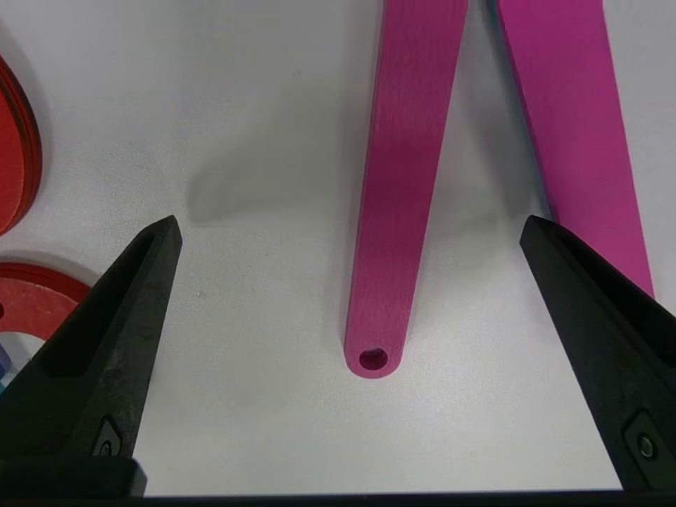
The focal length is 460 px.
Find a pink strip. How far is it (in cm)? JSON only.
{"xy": [423, 23], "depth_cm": 10.3}
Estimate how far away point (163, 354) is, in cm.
15.3
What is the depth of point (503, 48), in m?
0.110
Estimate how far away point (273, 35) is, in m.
0.111
